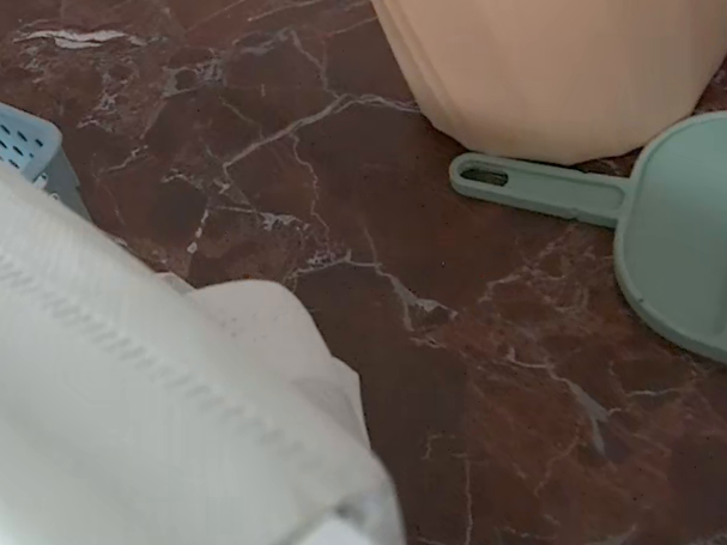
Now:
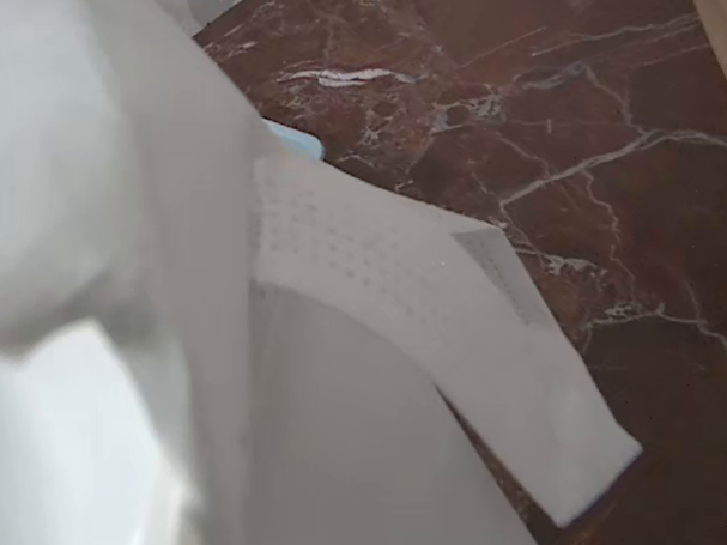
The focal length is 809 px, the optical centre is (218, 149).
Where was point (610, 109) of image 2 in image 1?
[312, 74]
